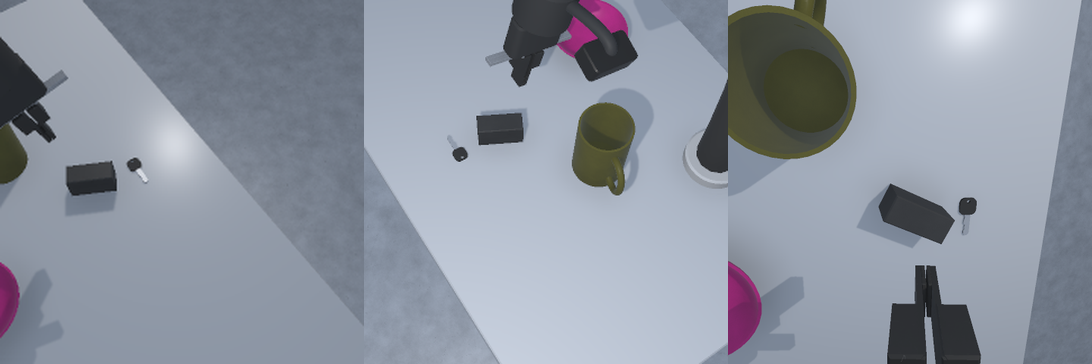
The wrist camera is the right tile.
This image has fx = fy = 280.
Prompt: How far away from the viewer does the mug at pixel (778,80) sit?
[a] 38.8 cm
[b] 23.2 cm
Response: b

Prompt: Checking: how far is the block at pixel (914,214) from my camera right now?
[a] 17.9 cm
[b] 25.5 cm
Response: b

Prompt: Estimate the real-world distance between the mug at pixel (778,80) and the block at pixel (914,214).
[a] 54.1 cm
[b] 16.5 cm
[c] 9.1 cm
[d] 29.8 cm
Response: b

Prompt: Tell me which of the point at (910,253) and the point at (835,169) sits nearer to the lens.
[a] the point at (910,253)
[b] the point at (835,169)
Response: b

